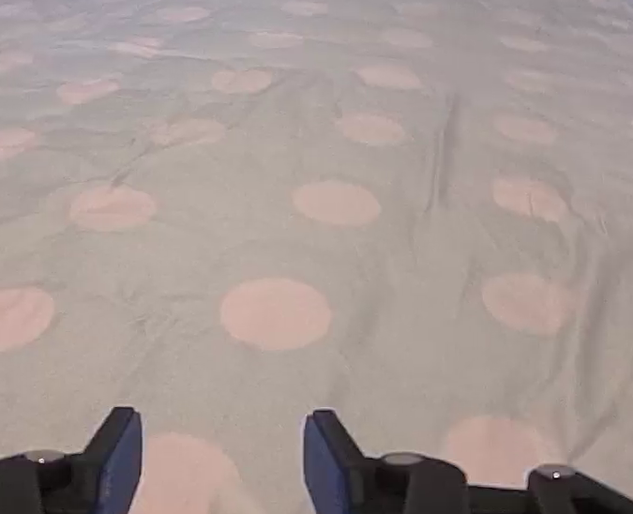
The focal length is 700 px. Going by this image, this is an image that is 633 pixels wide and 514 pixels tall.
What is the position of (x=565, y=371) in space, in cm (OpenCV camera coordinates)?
(16.5, 7.4, 43.2)

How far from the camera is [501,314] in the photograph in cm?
48.1

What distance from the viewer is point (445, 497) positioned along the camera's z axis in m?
0.084

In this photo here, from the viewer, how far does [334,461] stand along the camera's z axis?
99mm

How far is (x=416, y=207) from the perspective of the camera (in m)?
0.594

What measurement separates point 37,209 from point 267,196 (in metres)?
0.200

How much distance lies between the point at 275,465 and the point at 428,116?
0.483 m

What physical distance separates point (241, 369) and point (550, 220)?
316 millimetres

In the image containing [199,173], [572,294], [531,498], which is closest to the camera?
[531,498]

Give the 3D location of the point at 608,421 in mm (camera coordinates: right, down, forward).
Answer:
(184, 101, 399)

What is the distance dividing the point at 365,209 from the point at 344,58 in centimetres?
36.1

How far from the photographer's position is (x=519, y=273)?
52.4cm

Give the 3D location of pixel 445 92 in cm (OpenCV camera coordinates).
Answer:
(15.6, -19.4, 80.1)

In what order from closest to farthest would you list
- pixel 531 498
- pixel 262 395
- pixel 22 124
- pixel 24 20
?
pixel 531 498 → pixel 262 395 → pixel 22 124 → pixel 24 20

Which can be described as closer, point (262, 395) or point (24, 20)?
point (262, 395)

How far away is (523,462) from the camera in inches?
14.68

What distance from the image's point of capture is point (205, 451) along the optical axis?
1.216ft

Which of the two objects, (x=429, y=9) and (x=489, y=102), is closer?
(x=489, y=102)

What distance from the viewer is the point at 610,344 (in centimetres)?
45.7

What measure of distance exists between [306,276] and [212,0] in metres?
0.746

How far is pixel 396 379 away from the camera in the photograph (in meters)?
0.423

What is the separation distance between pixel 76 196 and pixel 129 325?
185 millimetres

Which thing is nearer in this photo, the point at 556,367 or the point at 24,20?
the point at 556,367
